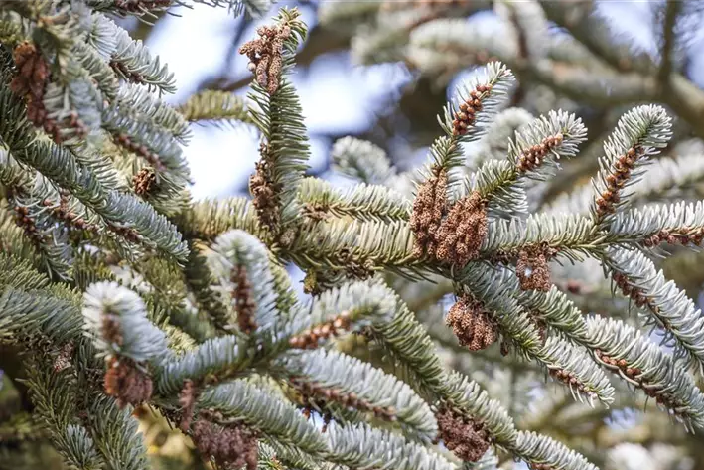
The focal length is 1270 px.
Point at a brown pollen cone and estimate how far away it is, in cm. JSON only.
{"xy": [428, 213], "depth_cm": 39.1}
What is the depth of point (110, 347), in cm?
32.4
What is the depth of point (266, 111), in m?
0.389
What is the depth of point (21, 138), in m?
0.374
